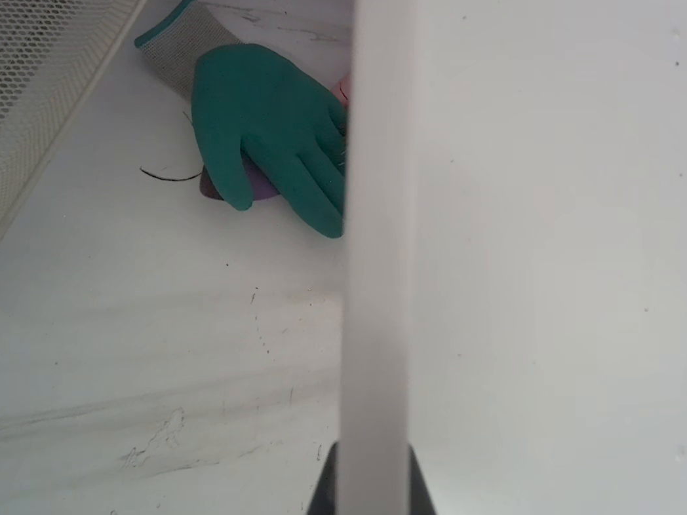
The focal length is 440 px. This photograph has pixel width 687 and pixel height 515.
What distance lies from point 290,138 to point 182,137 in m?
0.086

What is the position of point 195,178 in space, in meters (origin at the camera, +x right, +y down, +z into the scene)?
(-0.115, -0.060, 0.353)

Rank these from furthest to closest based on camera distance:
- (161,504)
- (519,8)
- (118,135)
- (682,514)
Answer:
1. (118,135)
2. (161,504)
3. (682,514)
4. (519,8)

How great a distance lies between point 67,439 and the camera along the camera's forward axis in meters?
0.301

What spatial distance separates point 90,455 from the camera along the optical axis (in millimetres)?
303

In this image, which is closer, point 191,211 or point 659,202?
point 659,202

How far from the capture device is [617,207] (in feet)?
0.386

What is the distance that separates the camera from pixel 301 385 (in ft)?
1.130

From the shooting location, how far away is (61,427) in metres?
0.301

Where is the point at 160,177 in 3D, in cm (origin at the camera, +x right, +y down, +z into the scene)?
(-13.8, -5.9, 34.5)

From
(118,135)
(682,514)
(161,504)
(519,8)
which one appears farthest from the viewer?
(118,135)

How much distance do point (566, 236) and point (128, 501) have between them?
0.308m

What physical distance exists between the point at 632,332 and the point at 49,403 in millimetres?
328

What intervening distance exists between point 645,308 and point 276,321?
267 millimetres

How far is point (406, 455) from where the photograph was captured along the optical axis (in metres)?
0.065

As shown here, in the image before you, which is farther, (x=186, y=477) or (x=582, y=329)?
(x=186, y=477)

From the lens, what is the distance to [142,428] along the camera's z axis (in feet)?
1.026

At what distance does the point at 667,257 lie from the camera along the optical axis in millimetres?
121

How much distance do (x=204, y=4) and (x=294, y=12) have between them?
0.261ft

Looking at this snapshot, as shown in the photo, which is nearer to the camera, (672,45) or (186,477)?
(672,45)

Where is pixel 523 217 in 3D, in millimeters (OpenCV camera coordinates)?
(48, -10, 113)

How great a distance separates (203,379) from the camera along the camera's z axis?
328mm

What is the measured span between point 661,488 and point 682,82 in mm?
111
